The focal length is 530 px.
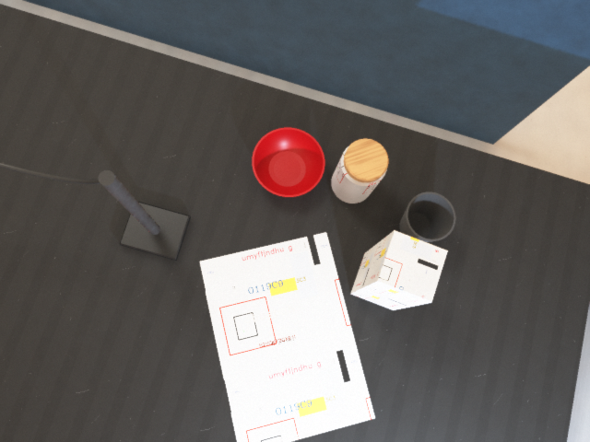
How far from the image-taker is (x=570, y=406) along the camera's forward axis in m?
0.835

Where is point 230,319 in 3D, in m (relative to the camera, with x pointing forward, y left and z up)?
(0.826, 0.100, -0.154)

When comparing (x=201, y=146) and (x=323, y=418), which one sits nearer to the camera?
(x=323, y=418)

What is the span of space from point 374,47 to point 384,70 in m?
0.100

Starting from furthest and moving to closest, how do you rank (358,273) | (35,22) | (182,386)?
(35,22), (358,273), (182,386)

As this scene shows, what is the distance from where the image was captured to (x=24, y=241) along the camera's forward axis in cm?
83.0

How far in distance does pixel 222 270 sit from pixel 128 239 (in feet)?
0.502

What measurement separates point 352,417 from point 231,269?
0.963 feet

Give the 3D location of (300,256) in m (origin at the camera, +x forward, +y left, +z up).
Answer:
(0.856, -0.010, -0.057)

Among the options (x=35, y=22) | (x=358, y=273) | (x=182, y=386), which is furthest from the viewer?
(x=35, y=22)

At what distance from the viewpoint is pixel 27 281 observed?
81.7cm

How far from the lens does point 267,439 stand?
2.600 feet

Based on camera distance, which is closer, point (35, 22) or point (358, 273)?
point (358, 273)

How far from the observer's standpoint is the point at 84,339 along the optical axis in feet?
2.641

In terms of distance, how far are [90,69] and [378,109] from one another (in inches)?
36.89

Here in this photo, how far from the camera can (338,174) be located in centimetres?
80.6

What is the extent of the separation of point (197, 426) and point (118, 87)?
56.3cm

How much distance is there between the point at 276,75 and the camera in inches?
63.07

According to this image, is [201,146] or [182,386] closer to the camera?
[182,386]

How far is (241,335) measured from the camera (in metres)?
0.822

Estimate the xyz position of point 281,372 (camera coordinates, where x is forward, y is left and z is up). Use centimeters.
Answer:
(81.5, 2.1, -23.3)

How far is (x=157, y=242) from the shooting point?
0.829m

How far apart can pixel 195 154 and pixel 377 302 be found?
381mm
